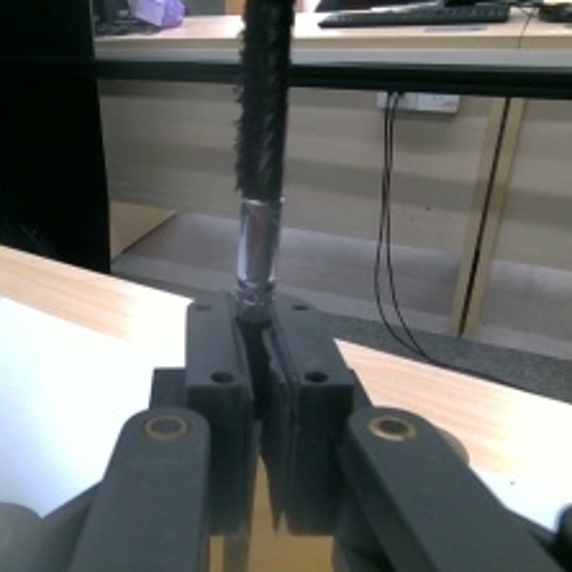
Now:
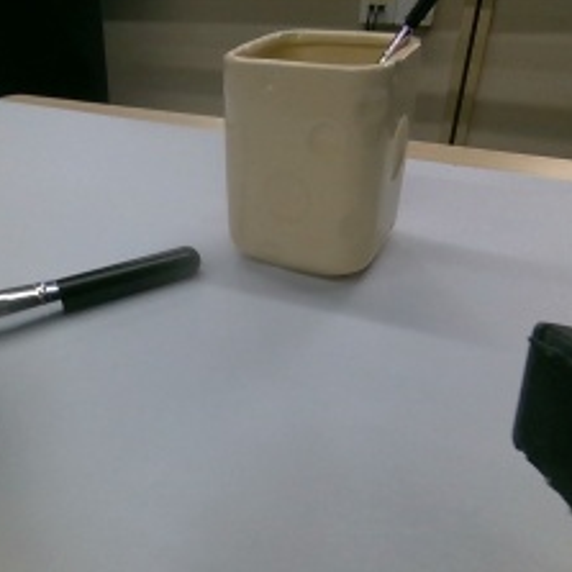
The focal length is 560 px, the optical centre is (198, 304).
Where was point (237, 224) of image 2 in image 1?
out of view
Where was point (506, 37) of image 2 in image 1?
[541, 125]
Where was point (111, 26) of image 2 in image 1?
[110, 106]
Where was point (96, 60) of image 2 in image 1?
[94, 146]
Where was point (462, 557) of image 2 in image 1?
out of view
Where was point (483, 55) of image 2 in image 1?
[515, 143]
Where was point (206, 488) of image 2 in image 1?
out of view
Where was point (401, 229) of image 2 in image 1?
out of view
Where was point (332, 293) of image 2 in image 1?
out of view
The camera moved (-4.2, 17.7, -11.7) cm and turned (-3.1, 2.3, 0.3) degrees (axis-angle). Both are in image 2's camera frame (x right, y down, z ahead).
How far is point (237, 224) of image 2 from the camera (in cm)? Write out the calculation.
Match in image 1: out of view, so can't triangulate
Depth ≈ 30.5 cm
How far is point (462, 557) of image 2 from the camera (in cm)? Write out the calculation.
Match in image 1: out of view, so can't triangulate
Depth ≈ 16.8 cm
